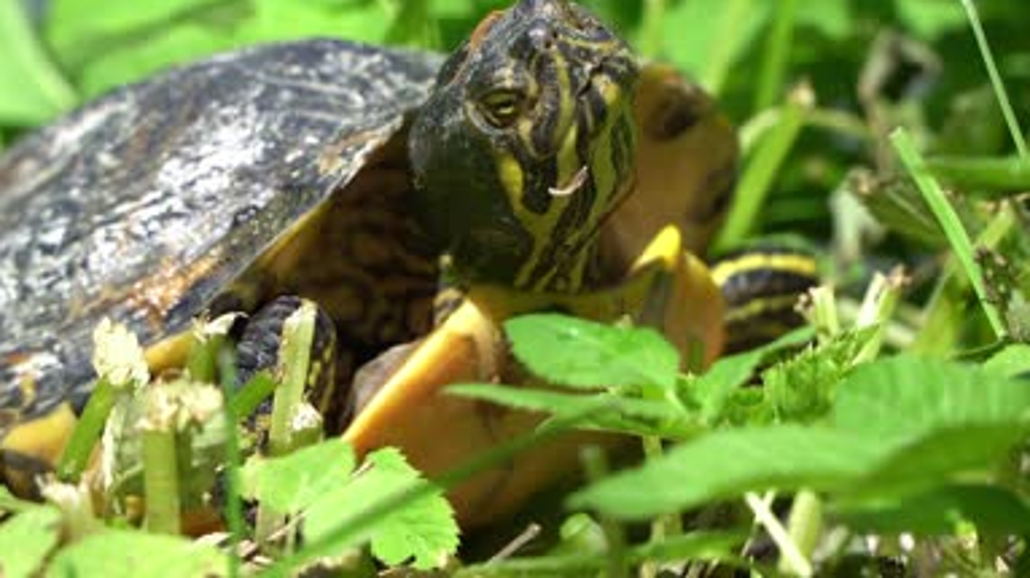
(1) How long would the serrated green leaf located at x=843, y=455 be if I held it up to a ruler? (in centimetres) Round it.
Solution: approximately 7 cm
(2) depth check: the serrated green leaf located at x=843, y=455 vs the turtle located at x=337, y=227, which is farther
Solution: the turtle
